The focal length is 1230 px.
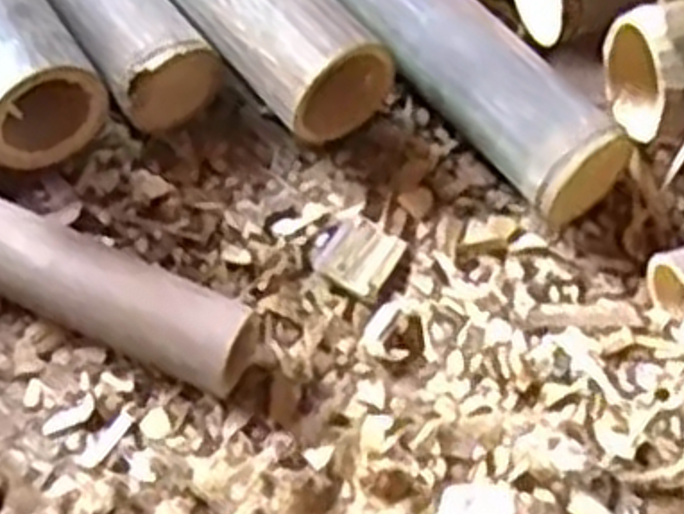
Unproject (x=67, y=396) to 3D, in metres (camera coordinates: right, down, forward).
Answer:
(-0.159, 0.081, 0.704)

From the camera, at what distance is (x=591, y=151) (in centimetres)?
71.8

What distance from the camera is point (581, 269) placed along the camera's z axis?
753 mm

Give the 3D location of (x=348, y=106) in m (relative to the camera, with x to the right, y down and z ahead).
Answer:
(0.004, -0.096, 0.782)

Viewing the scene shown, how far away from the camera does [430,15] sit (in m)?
0.762

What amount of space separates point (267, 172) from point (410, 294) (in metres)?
0.130

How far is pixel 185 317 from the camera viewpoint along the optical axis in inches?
26.66

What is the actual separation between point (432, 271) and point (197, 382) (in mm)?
167

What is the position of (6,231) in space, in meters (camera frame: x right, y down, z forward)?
(-0.197, -0.015, 0.707)

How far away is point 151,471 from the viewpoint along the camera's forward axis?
677 mm

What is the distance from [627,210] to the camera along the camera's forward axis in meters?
0.763

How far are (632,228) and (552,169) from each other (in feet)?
0.244

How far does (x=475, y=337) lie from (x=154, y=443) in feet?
0.639

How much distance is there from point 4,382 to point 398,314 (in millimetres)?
235

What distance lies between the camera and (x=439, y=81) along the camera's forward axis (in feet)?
2.484

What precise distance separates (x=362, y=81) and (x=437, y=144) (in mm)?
67

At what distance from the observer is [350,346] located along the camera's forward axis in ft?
2.369

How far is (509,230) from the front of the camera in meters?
0.766
